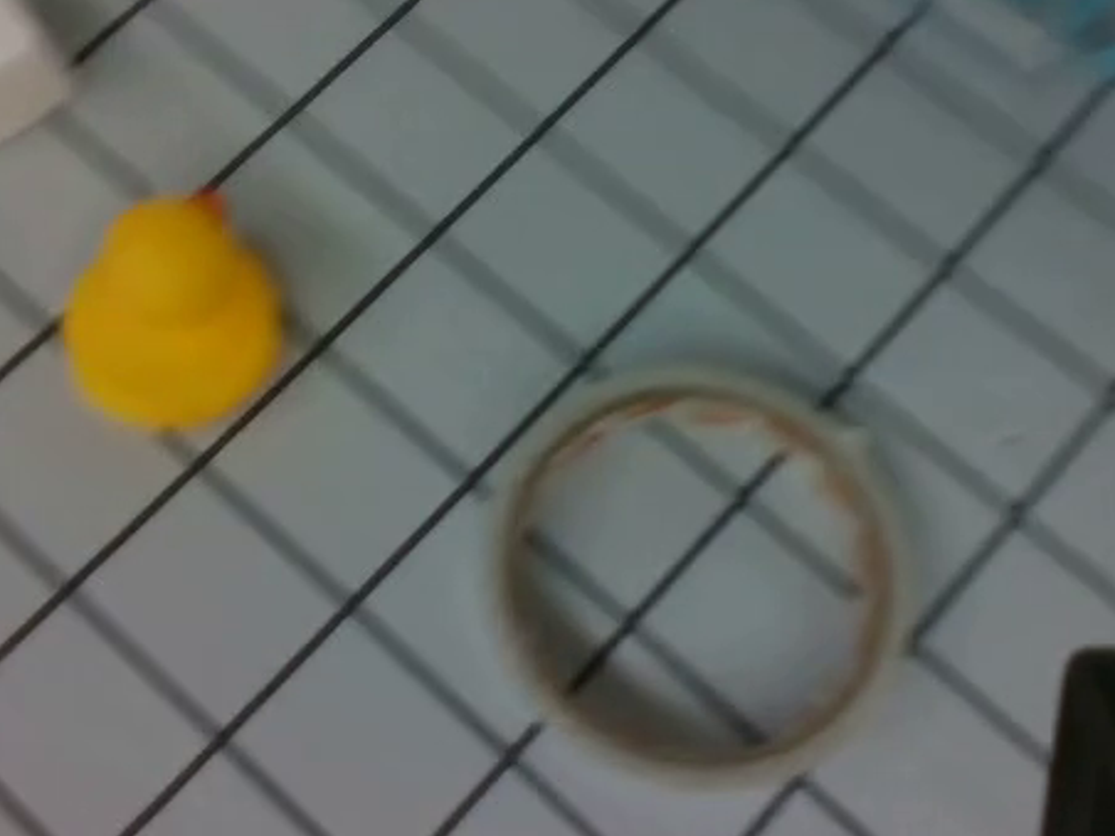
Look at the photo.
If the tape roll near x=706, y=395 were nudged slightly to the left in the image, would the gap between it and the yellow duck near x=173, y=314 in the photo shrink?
Yes.
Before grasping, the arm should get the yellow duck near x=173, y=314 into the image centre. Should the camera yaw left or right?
Left.
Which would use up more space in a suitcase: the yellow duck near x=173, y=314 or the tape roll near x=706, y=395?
The tape roll.
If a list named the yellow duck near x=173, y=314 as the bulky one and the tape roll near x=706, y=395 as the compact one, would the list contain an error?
Yes.
